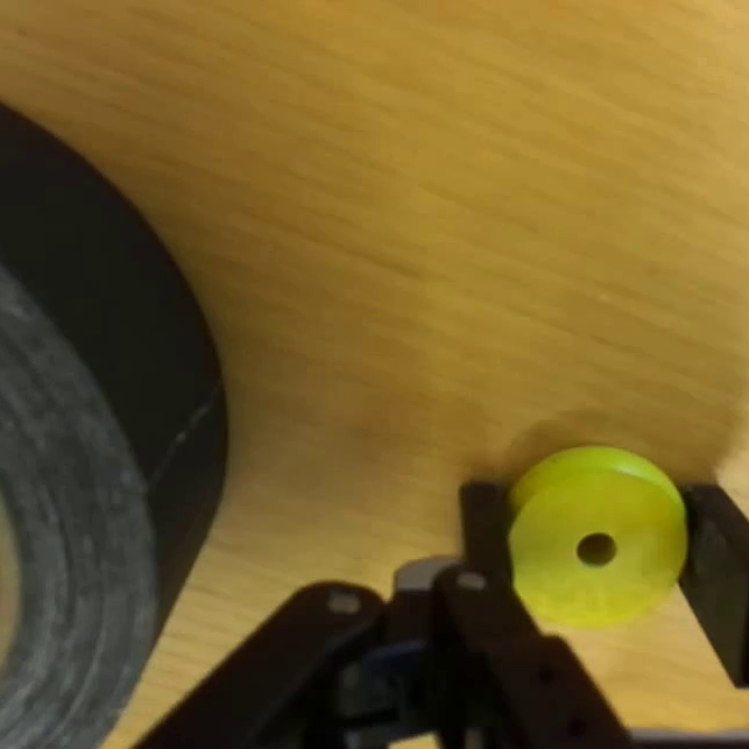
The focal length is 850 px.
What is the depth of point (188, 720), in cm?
9.5
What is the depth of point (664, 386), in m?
0.160
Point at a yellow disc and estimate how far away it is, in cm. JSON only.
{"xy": [594, 502], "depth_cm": 15.8}
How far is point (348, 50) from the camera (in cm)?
13.5
